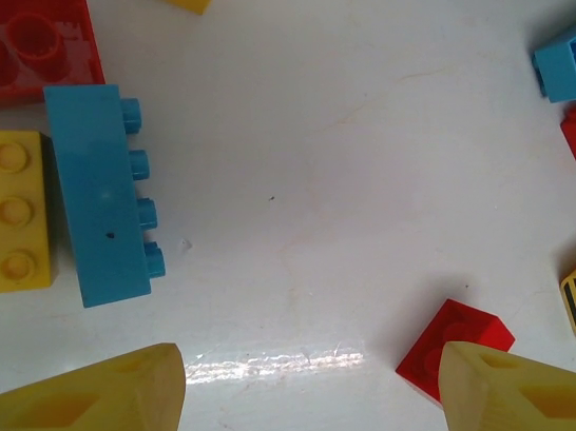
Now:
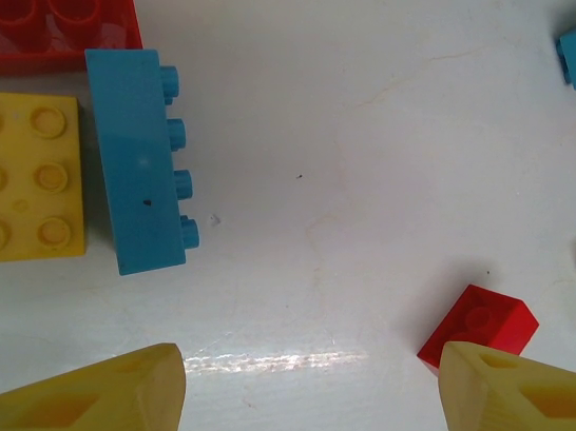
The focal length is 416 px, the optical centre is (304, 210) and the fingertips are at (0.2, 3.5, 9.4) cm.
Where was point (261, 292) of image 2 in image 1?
[234, 314]
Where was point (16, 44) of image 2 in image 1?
out of view
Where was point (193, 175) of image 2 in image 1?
[158, 205]
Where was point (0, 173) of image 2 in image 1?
out of view
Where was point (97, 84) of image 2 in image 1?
[56, 121]
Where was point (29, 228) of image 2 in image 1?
out of view
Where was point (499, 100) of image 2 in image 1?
[474, 115]
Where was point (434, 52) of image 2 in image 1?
[407, 70]
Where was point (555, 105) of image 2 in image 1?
[532, 118]
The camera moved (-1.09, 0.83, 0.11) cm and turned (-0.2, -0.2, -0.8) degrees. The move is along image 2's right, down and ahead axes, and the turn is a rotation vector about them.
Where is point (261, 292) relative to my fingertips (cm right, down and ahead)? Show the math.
In image 1: (234, 314)
Lens distortion: small
With the camera's turn undone = (234, 314) rotated by (0.2, 0.2, 0.8) degrees = (234, 311)
Parallax in x = 234 − 261 = -27 px
Pixels from centre = 234 − 304 = -70 px
Depth = (focal length × move right − pixels from centre × move ahead) ÷ parallax = (416 × (-1.09) − (-70) × 0.11) ÷ (-27) = (-453.44 − (-7.7)) ÷ (-27) = -445.74 ÷ (-27) = 16.5 cm
Right of the camera = (x − centre x) × depth ÷ focal length = (261 − 304) × 16.5 ÷ 416 = -1.7 cm
Down from the camera = (y − centre y) × depth ÷ focal length = (292 − 210) × 16.5 ÷ 416 = 3.3 cm
From the fingertips = (right, down, depth) − fingertips = (-1.7, 3.3, 16.5) − (0.2, 3.5, 9.4) = (-1.9, -0.2, 7.1) cm
Would the fingertips close on that exact spot? no
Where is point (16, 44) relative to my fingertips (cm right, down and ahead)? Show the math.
In image 1: out of view, so can't triangulate
Depth by eye ≈ 11.4 cm
Right of the camera = (x − centre x) × depth ÷ focal length = (16 − 304) × 11.4 ÷ 416 = -7.9 cm
Down from the camera = (y − centre y) × depth ÷ focal length = (44 − 210) × 11.4 ÷ 416 = -4.5 cm
From the fingertips = (right, down, depth) − fingertips = (-7.9, -4.5, 11.4) − (0.2, 3.5, 9.4) = (-8.1, -8.0, 2.0) cm
Would the fingertips close on that exact spot? no
